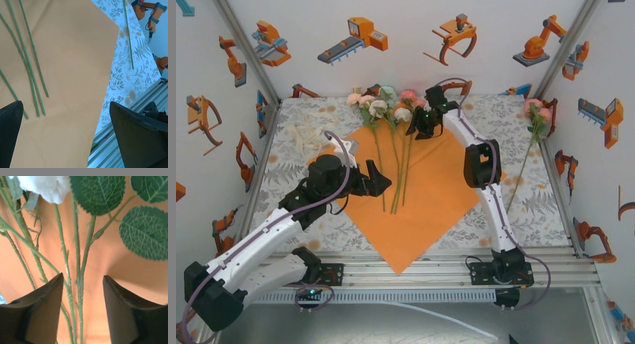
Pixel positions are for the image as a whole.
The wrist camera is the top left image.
Lining my fingers up with the paper at pixel (69, 72) takes a sideways move of 1 centimeter right.
Only counting the approach direction, the paper at pixel (69, 72) is forward of the fingertip plane by 20 centimeters.
